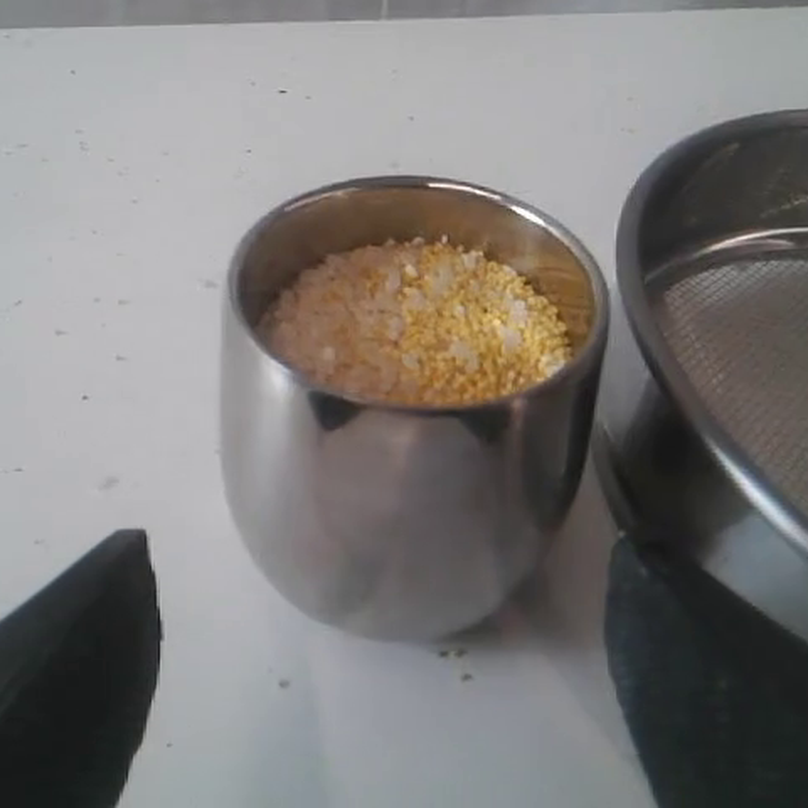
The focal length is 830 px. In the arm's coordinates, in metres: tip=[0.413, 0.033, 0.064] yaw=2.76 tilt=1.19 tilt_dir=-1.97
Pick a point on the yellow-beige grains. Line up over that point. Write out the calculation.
Yellow-beige grains: pixel (418, 320)
Spot straight below the gripper: (359, 771)
Offset right in the image ≈ 0.008 m
Offset up in the image ≈ 0.069 m
Image right, in the arm's axes = (cos(yaw), sin(yaw)) = (cos(2.76), sin(2.76)) = (-0.928, 0.372)
Image up, in the arm's axes = (-sin(yaw), cos(yaw)) = (-0.372, -0.928)
Move = offset right * image right + offset up * image up = 0.008 * (-0.928, 0.372) + 0.069 * (-0.372, -0.928) = (-0.033, -0.061) m
New position = tip + move = (0.413, 0.033) + (-0.033, -0.061) = (0.380, -0.028) m
Distance to move = sqrt((-0.033)^2 + (-0.061)^2) = 0.069 m
Already lined up (within 0.02 m)? 0.069 >= 0.02, so no
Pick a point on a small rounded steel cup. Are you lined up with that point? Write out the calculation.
Small rounded steel cup: pixel (401, 489)
Spot straight below the gripper: (359, 771)
Offset right in the image ≈ 0.003 m
Offset up in the image ≈ 0.026 m
Image right, in the arm's axes = (cos(yaw), sin(yaw)) = (cos(2.76), sin(2.76)) = (-0.928, 0.372)
Image up, in the arm's axes = (-sin(yaw), cos(yaw)) = (-0.372, -0.928)
Move = offset right * image right + offset up * image up = 0.003 * (-0.928, 0.372) + 0.026 * (-0.372, -0.928) = (-0.012, -0.023) m
New position = tip + move = (0.413, 0.033) + (-0.012, -0.023) = (0.401, 0.010) m
Distance to move = sqrt((-0.012)^2 + (-0.023)^2) = 0.026 m
Lined up (within 0.02 m)? 0.026 >= 0.02, so no
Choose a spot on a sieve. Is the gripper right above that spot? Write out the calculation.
Sieve: pixel (780, 371)
Spot straight below the gripper: (359, 771)
Offset right in the image ≈ 0.111 m
Offset up in the image ≈ 0.102 m
Image right, in the arm's axes = (cos(yaw), sin(yaw)) = (cos(2.76), sin(2.76)) = (-0.928, 0.372)
Image up, in the arm's axes = (-sin(yaw), cos(yaw)) = (-0.372, -0.928)
Move = offset right * image right + offset up * image up = 0.111 * (-0.928, 0.372) + 0.102 * (-0.372, -0.928) = (-0.141, -0.053) m
New position = tip + move = (0.413, 0.033) + (-0.141, -0.053) = (0.272, -0.020) m
Distance to move = sqrt((-0.141)^2 + (-0.053)^2) = 0.151 m
Lined up (within 0.02 m)? 0.151 >= 0.02, so no
